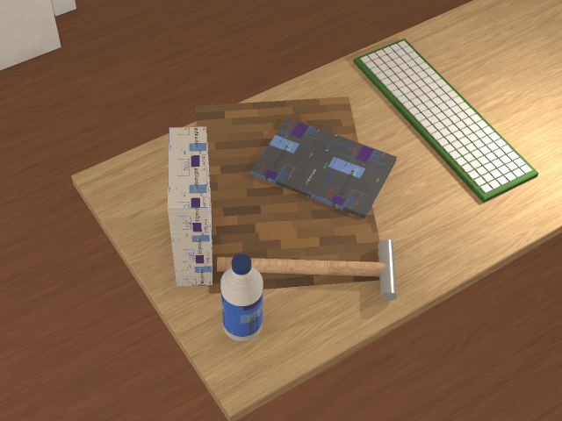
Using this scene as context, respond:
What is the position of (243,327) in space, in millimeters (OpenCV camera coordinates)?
(-60, 187, 1464)

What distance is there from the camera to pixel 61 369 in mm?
2258

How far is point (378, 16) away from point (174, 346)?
142.2 centimetres

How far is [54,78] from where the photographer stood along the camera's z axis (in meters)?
2.888

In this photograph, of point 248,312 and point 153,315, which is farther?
point 153,315

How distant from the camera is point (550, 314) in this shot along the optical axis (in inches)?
94.15

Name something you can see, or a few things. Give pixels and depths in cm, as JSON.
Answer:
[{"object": "book", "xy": [325, 167], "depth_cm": 172.1}, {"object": "hammer", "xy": [332, 267], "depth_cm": 156.2}]

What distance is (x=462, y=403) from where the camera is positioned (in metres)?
2.227

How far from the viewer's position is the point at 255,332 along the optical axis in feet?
4.895

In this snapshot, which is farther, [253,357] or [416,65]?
[416,65]

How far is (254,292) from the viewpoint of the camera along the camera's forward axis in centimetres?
140.2

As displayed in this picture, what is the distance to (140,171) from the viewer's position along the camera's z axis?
1718mm

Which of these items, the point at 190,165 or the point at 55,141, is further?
the point at 55,141

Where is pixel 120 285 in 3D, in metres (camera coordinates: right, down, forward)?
(-0.423, 0.198, 2.415)

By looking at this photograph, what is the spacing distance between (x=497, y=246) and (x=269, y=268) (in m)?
0.413

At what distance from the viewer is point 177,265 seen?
150.9cm

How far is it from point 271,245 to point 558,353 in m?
1.049

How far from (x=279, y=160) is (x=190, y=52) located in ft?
4.435
